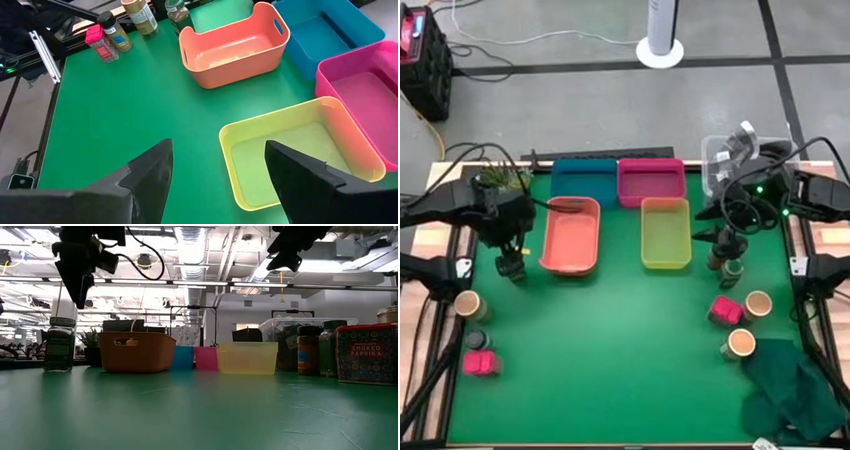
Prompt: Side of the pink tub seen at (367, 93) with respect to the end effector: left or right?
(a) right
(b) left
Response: (a) right

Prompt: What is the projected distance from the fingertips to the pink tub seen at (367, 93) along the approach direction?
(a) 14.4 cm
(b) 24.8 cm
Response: (b) 24.8 cm

